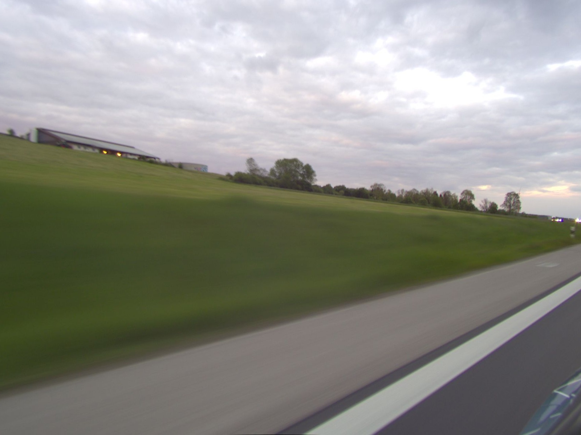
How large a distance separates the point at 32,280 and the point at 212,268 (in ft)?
10.1

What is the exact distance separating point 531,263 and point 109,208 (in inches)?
490

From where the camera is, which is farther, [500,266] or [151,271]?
[500,266]

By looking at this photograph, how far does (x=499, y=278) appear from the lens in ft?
29.2

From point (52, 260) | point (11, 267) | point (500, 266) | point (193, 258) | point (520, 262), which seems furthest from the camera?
point (520, 262)

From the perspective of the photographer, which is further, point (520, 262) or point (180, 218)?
point (520, 262)

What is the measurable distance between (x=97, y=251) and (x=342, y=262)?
18.4ft

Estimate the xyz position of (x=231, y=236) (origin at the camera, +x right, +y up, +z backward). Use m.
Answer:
(-1.63, -0.51, -9.87)

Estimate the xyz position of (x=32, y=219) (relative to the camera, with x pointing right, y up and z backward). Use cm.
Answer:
(-541, -4, -732)

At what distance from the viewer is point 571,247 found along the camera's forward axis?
57.6 ft

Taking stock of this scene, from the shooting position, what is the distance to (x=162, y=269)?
22.6ft

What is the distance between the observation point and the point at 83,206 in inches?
336

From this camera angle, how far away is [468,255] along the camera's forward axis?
11.0m

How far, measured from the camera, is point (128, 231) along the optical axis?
325 inches

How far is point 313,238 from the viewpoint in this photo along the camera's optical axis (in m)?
10.7

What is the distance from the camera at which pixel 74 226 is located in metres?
7.15

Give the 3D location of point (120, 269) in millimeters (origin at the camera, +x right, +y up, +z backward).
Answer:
(-3100, -913, -6455)

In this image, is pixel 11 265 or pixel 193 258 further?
pixel 193 258

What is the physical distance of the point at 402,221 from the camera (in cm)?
1708

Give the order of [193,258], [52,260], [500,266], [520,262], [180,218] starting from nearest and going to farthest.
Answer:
[52,260] < [193,258] < [180,218] < [500,266] < [520,262]

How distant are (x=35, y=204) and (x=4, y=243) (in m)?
1.69

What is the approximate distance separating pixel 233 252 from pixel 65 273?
3651mm

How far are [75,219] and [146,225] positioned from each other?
1.57 m
